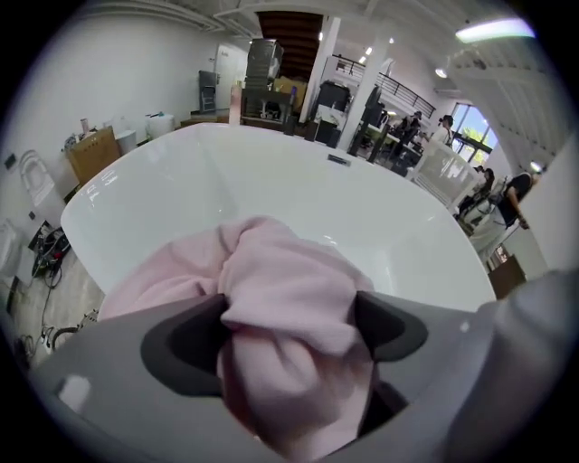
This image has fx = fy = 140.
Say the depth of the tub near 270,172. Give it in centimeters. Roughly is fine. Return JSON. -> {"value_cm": 62}
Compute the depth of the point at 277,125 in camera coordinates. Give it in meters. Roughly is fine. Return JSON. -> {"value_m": 2.11}
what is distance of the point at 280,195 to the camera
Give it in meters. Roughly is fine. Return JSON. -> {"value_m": 0.68}
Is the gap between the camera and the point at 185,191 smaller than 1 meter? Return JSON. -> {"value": true}
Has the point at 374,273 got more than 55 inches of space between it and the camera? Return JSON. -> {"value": false}
